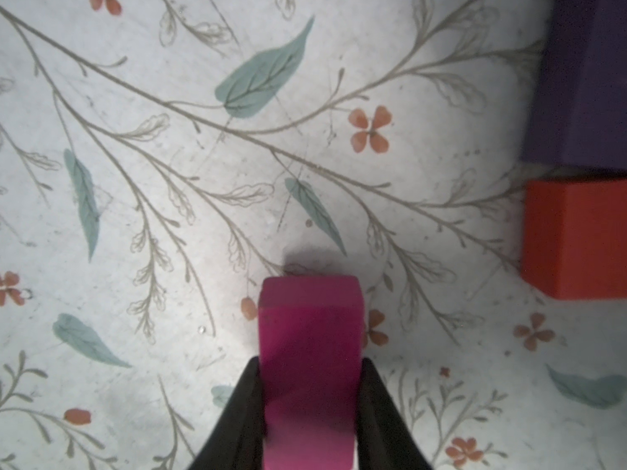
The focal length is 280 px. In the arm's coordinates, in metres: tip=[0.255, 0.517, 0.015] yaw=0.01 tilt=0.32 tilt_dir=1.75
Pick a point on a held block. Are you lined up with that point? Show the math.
Held block: pixel (309, 360)
Where the gripper would land: (315, 374)
Error right in the image ≈ -0.001 m
Error up in the image ≈ 0.015 m
Image right, in the arm's axes = (cos(yaw), sin(yaw)) = (cos(0.01), sin(0.01)) = (1.000, 0.010)
Image up, in the arm's axes = (-sin(yaw), cos(yaw)) = (-0.010, 1.000)
Move = error right × image right + error up × image up = -0.001 × (1.000, 0.010) + 0.015 × (-0.010, 1.000) = (-0.001, 0.015) m
Target = tip + move = (0.255, 0.517) + (-0.001, 0.015) = (0.254, 0.532) m
Distance to move = √((-0.001)² + 0.015²) = 0.015 m
Lined up (within 0.02 m)? 0.015 < 0.02, so yes
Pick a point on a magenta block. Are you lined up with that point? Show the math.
Magenta block: pixel (309, 329)
Where the gripper would land: (315, 374)
Error right in the image ≈ -0.001 m
Error up in the image ≈ 0.024 m
Image right, in the arm's axes = (cos(yaw), sin(yaw)) = (cos(0.01), sin(0.01)) = (1.000, 0.010)
Image up, in the arm's axes = (-sin(yaw), cos(yaw)) = (-0.010, 1.000)
Move = error right × image right + error up × image up = -0.001 × (1.000, 0.010) + 0.024 × (-0.010, 1.000) = (-0.001, 0.024) m
Target = tip + move = (0.255, 0.517) + (-0.001, 0.024) = (0.254, 0.541) m
Distance to move = √((-0.001)² + 0.024²) = 0.024 m
Lined up (within 0.02 m)? 0.024 ≥ 0.02, so no
